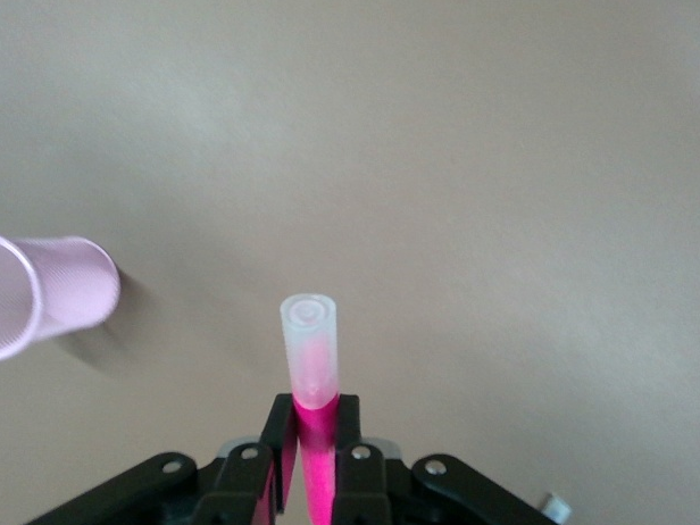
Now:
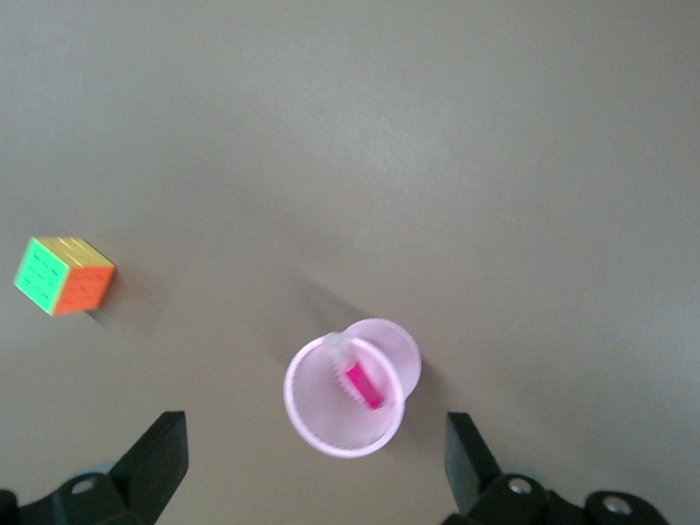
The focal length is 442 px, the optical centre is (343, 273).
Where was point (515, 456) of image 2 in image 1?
[216, 353]
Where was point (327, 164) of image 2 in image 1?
[3, 82]
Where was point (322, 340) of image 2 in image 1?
out of view
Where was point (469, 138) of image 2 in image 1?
[138, 48]
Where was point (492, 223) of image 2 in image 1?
[168, 130]
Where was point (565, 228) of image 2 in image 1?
[230, 129]
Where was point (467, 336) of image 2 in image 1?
[159, 244]
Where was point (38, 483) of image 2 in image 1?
out of view
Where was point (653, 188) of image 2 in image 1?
[296, 85]
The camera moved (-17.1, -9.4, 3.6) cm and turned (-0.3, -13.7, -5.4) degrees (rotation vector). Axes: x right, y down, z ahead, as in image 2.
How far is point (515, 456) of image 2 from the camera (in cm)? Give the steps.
Match in image 1: (216, 353)
Lens distortion: small
Without the rotation = (216, 353) rotated by (0.3, 13.7, 5.4) degrees = (318, 341)
Shift in x = 318 - 515 = -197 px
Pixels from centre = 318 - 343 = -25 px
Depth = (focal length * move right - pixels from centre * move ahead) / shift = (442 * (-17.1) - (-25) * 3.6) / (-197) = (-7558.2 - (-90)) / (-197) = -7468.2 / (-197) = 37.9 cm
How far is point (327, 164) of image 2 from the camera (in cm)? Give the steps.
Match in image 1: (3, 82)
Lens distortion: small
Without the rotation = (3, 82) rotated by (0.3, 13.7, 5.4) degrees = (163, 82)
Shift in x = 163 - 327 = -164 px
Pixels from centre = 163 - 343 = -180 px
Depth = (focal length * move right - pixels from centre * move ahead) / shift = (442 * (-17.1) - (-180) * 3.6) / (-164) = (-7558.2 - (-648)) / (-164) = -6910.2 / (-164) = 42.1 cm
